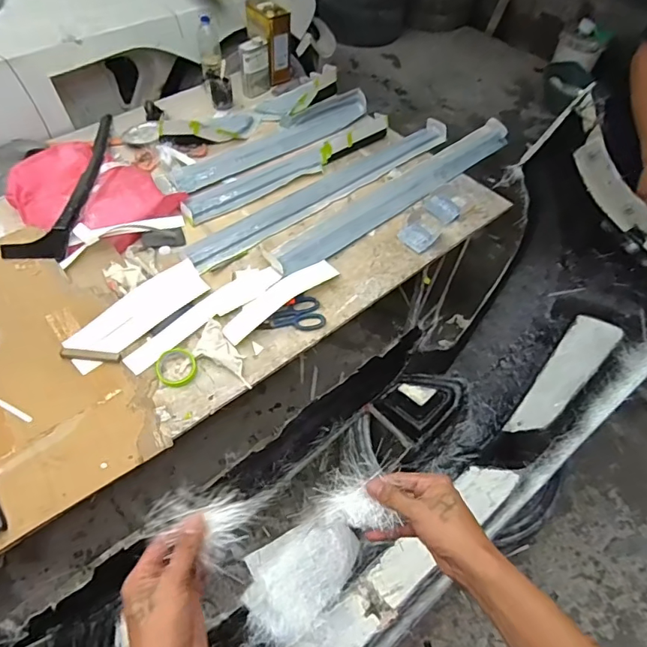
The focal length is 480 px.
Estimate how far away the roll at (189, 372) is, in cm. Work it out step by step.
Endpoints: (154, 367), (198, 367)
Real span ~ 10.0 cm
Span in the image = 198 - 154 = 44 px
Depth = focal length * real span / span in the image = 480 * 10.0 / 44 = 109.1 cm
